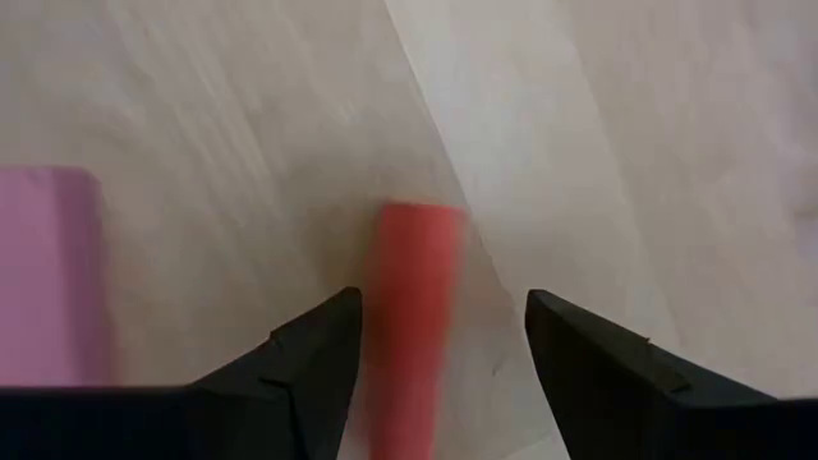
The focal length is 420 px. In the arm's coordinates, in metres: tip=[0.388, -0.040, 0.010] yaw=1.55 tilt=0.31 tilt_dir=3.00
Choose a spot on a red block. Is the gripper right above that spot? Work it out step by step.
Red block: pixel (416, 307)
Spot straight below the gripper: (445, 295)
Offset right in the image ≈ -0.008 m
Offset up in the image ≈ -0.002 m
Image right, in the arm's axes = (cos(yaw), sin(yaw)) = (cos(1.55), sin(1.55)) = (0.021, 1.000)
Image up, in the arm's axes = (-sin(yaw), cos(yaw)) = (-1.000, 0.021)
Move = offset right × image right + offset up × image up = -0.008 × (0.021, 1.000) + (-0.002) × (-1.000, 0.021) = (0.002, -0.008) m
New position = tip + move = (0.388, -0.040) + (0.002, -0.008) = (0.390, -0.048) m
Length of the move = √(0.002² + (-0.008)²) = 0.008 m
Lined up (within 0.02 m)? 0.008 < 0.02, so yes
